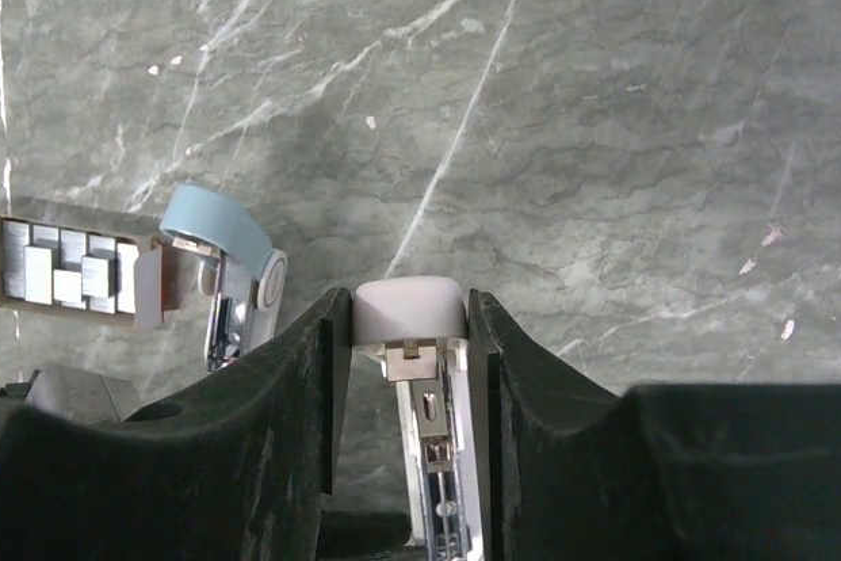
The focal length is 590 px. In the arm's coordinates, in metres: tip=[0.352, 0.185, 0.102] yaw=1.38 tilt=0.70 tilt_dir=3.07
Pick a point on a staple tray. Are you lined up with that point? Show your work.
Staple tray: at (65, 270)
Spot straight below the gripper: (411, 306)
Gap right in the image ≈ -0.164 m
Gap up in the image ≈ -0.015 m (measured parallel to the ground, though from here the point appears above the landing spot)
Image right, in the arm's axes = (cos(yaw), sin(yaw)) = (cos(1.38), sin(1.38)) = (0.190, 0.982)
Image up, in the arm's axes = (-sin(yaw), cos(yaw)) = (-0.982, 0.190)
Move = gap right × image right + gap up × image up = -0.164 × (0.190, 0.982) + (-0.015) × (-0.982, 0.190) = (-0.016, -0.164) m
Target = tip + move = (0.352, 0.185) + (-0.016, -0.164) = (0.336, 0.021) m
Length of the move = √((-0.016)² + (-0.164)²) = 0.165 m
Lined up (within 0.02 m)? 0.165 ≥ 0.02, so no
